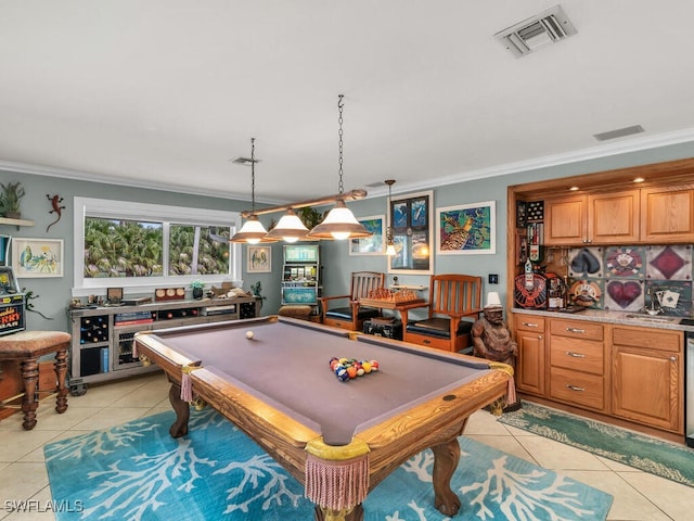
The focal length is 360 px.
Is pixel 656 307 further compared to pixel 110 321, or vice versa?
pixel 110 321

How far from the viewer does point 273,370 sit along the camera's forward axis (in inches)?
85.2

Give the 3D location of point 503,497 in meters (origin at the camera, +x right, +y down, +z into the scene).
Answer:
(0.99, 1.49, 2.28)

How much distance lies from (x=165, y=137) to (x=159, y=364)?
1.83 meters

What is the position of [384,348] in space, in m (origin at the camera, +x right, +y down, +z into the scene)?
(0.28, 0.65, 2.67)

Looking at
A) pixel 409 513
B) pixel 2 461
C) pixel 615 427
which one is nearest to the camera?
pixel 409 513

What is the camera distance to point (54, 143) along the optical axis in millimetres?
3184

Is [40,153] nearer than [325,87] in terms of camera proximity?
No

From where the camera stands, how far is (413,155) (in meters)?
3.58

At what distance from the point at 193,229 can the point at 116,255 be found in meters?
1.07

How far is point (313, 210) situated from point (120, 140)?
10.6 feet

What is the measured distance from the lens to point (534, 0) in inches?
56.0

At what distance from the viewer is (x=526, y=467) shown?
103 inches

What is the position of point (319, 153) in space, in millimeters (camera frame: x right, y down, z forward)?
(-269, -1040, 3520)

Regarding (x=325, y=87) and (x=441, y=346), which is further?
(x=441, y=346)

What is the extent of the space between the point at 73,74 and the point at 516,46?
2333 mm

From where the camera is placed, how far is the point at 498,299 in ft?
12.4

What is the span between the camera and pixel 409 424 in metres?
1.44

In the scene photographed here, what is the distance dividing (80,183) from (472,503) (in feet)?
16.7

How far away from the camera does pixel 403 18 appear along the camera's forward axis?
5.01 ft

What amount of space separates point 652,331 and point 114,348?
5449 mm

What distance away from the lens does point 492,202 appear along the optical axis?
4.15 meters

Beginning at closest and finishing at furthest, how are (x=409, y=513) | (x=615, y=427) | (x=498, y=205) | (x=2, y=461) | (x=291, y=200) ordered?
(x=409, y=513)
(x=2, y=461)
(x=615, y=427)
(x=498, y=205)
(x=291, y=200)
